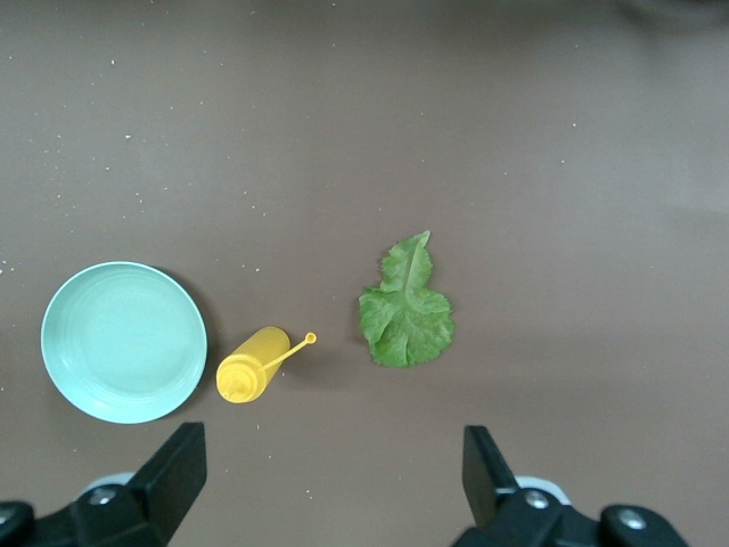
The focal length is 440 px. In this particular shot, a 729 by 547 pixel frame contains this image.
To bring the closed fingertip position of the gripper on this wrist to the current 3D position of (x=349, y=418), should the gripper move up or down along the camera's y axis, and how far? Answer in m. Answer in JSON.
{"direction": "down", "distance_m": 0.121}

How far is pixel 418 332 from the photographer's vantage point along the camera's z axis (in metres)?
0.532

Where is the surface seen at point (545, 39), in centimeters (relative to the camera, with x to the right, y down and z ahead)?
(20.8, -27.9, 51.6)

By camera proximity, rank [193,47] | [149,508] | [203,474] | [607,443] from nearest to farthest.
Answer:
1. [149,508]
2. [203,474]
3. [193,47]
4. [607,443]

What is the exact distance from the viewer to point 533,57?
517 millimetres

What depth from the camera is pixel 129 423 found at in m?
0.535

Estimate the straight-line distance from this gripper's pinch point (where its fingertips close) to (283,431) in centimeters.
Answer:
42.9

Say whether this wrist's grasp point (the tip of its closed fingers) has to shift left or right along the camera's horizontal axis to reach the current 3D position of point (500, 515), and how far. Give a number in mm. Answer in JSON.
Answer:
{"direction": "right", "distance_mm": 41}

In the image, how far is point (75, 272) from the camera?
543 millimetres

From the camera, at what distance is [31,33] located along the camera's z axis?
0.518 m

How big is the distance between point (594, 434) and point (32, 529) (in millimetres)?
601

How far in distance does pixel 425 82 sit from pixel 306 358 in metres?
0.363

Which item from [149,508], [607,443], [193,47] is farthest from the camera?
[607,443]

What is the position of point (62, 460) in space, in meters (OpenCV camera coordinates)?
(-0.394, 0.239, 0.563)

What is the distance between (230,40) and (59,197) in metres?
0.282

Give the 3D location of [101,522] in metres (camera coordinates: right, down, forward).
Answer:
(-0.059, 0.054, 0.096)

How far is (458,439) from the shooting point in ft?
1.831

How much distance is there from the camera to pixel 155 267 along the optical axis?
54.1cm

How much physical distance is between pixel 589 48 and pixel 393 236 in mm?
320

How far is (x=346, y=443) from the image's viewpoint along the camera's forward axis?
0.559m

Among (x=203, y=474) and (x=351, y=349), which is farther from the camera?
(x=351, y=349)

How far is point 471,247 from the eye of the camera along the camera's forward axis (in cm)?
53.8

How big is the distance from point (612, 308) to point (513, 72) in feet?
1.019

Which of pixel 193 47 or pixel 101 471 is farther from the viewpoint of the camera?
pixel 101 471

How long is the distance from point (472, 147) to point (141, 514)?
0.503 meters

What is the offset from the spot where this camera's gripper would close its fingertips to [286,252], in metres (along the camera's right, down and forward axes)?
(-0.089, -0.088, 0.375)

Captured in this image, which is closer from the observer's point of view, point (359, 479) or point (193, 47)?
point (193, 47)
